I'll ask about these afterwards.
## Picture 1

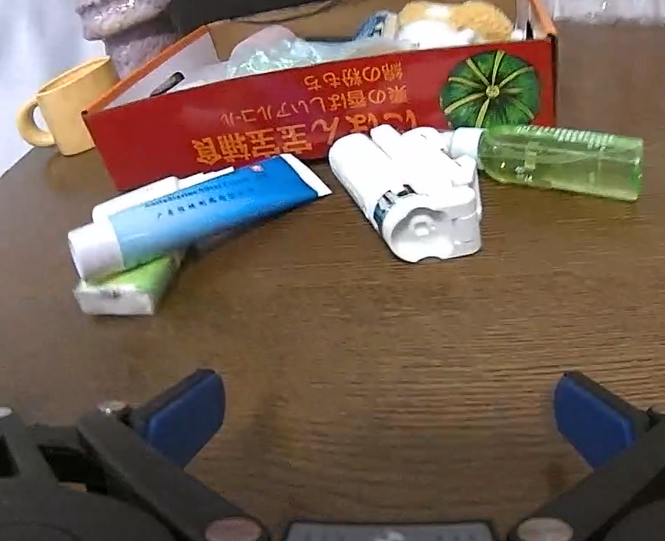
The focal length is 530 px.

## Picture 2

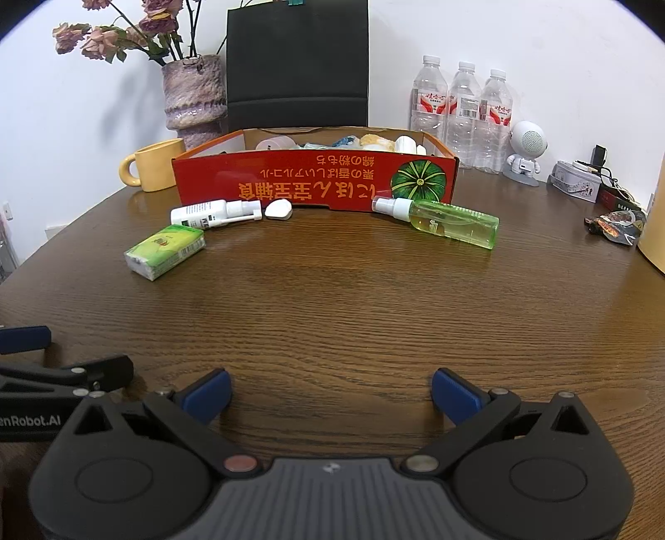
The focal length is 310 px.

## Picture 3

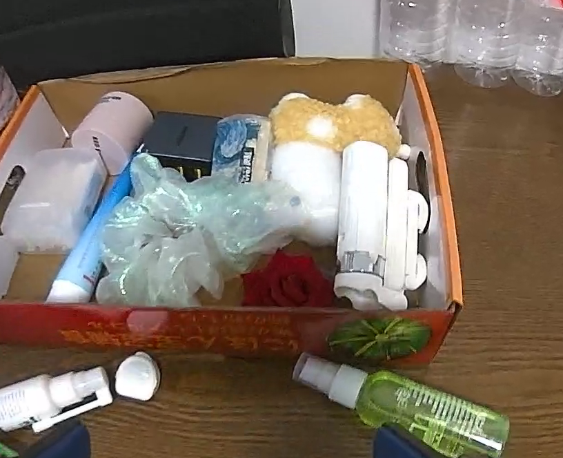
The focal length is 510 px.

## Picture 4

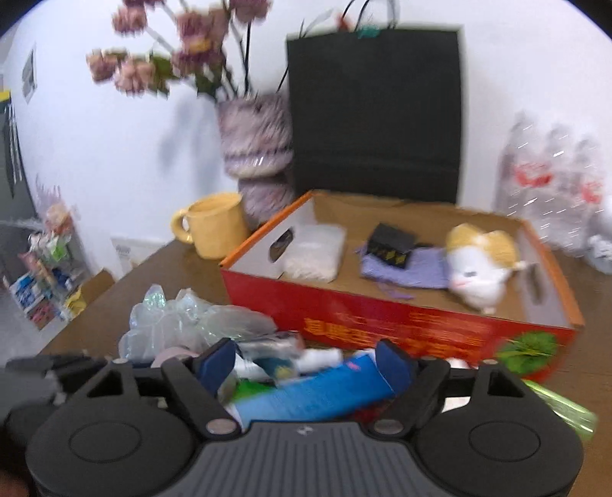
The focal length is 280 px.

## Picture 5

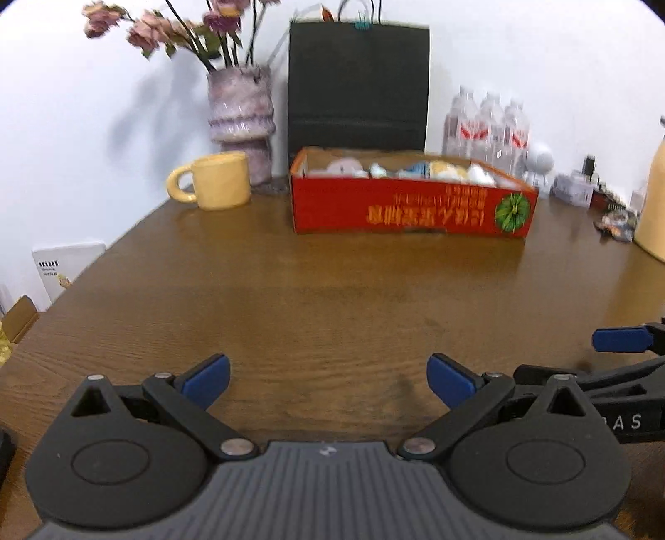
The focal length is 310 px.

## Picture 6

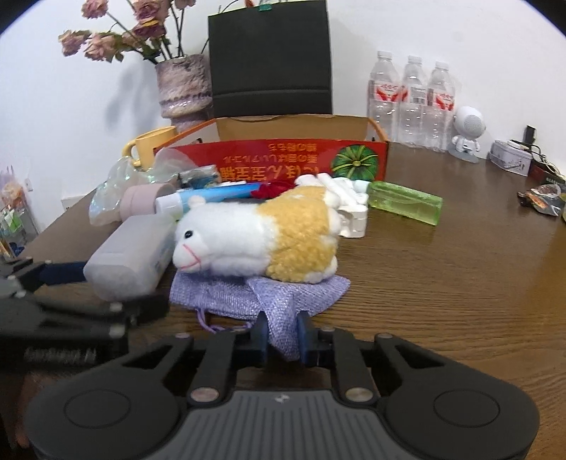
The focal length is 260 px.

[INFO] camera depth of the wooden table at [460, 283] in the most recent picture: 7.4 in
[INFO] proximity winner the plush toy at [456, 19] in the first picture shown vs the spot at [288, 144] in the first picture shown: The spot at [288, 144] in the first picture shown
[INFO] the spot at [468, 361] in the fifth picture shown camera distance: 7.5 in
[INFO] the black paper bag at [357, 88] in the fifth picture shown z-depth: 18.3 in
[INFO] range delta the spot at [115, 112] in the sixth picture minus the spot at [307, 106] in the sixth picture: 7.0 in
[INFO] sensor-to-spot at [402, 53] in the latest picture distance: 16.4 in
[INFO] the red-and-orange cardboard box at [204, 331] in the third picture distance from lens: 11.0 in
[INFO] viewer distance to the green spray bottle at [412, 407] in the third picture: 10.1 in
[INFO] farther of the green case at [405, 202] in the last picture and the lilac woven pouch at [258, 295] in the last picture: The green case
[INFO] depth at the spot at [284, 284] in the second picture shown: 8.8 in
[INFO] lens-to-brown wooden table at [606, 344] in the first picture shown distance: 7.1 in
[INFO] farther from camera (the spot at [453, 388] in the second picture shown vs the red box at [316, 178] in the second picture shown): The red box at [316, 178] in the second picture shown
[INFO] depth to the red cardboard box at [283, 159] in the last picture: 12.2 in
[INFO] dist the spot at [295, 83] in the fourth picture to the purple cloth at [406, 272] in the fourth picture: 12.1 in
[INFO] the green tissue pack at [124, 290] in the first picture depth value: 10.0 in
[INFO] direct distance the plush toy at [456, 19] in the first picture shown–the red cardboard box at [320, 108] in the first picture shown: 6.6 in
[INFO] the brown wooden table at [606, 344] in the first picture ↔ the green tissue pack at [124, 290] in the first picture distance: 8.7 in
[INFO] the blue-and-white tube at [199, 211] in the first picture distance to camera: 10.7 in
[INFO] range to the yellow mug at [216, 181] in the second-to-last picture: 16.9 in
